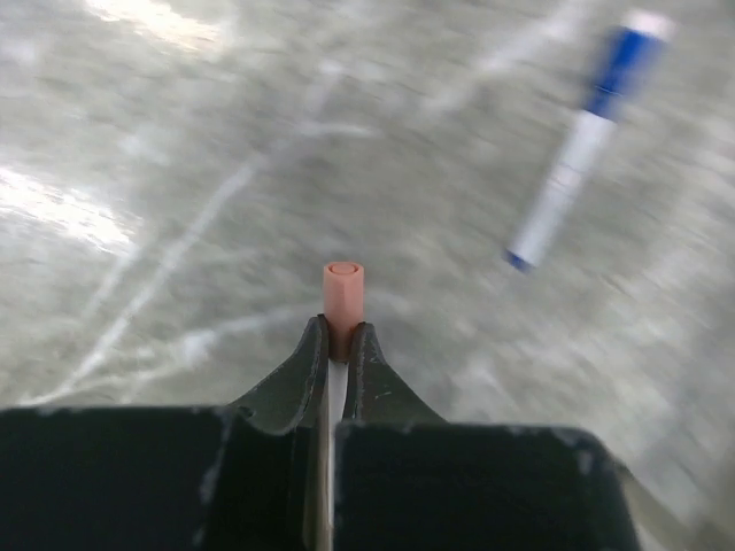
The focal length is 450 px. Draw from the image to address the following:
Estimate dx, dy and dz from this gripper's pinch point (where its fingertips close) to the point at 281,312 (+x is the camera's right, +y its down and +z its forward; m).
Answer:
(-0.029, -0.004, 0.035)

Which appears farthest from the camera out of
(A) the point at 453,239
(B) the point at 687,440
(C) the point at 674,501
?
(C) the point at 674,501

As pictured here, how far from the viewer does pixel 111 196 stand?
15.1 centimetres

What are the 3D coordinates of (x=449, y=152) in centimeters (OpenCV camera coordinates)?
(3.4, -5.1, 18.0)

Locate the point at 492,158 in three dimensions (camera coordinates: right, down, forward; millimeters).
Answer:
(53, -50, 187)

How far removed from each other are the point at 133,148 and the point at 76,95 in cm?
2.1

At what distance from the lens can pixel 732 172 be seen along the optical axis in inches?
9.04

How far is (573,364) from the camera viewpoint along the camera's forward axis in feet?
0.810

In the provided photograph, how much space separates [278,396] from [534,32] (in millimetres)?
168

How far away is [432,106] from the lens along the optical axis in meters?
0.171

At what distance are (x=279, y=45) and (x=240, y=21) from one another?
14mm

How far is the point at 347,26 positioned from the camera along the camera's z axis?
15.3 cm

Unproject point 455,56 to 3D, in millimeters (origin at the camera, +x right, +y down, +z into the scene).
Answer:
(33, -83, 167)

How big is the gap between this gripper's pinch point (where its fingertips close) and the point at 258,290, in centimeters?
4.8

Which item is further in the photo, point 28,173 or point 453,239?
point 453,239

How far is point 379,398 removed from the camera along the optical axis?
8.4cm

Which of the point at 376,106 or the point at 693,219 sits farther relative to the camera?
the point at 693,219

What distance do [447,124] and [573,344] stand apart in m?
0.142

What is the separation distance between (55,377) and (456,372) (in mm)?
172

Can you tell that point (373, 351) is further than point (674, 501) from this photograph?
No

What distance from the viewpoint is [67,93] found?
137 mm

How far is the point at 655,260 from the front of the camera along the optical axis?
237mm

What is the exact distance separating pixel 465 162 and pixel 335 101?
0.059 m

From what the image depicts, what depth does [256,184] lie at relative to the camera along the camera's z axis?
0.535 feet

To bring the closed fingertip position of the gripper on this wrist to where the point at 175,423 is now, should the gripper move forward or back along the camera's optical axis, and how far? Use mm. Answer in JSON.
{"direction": "back", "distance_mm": 115}

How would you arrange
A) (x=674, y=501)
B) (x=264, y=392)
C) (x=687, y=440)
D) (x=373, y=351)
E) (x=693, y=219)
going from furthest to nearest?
(x=674, y=501)
(x=687, y=440)
(x=693, y=219)
(x=373, y=351)
(x=264, y=392)

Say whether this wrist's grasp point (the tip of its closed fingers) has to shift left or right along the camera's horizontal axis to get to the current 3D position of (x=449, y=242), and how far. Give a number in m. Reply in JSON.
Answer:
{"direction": "right", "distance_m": 0.042}
